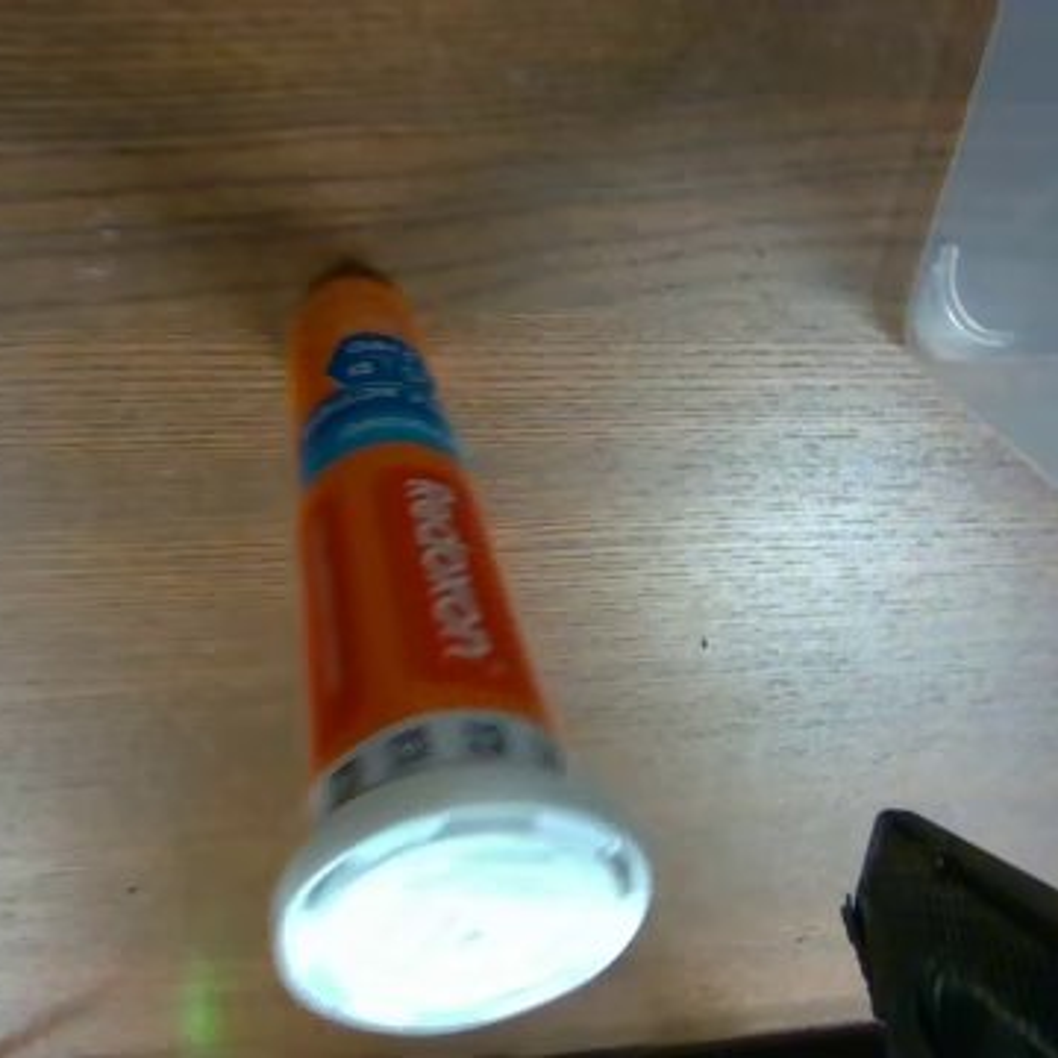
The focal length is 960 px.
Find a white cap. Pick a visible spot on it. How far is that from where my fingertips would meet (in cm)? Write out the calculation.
Where the fingertips would meet: at (395, 869), depth ≈ 9.5 cm
White cap: at (465, 886), depth ≈ 8.1 cm
Ahead = object depth - fingertip depth = 8.1 - 9.5 = -1.4 cm
Right of the fingertips ≈ 0.6 cm
Down from the fingertips ≈ -0.4 cm
Straight-line distance = √(ahead² + right² + down²) = √((-1.4)² + 0.6² + (-0.4)²) = 1.6 cm
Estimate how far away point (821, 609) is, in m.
0.256
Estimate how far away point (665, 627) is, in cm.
25.3
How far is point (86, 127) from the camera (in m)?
0.172
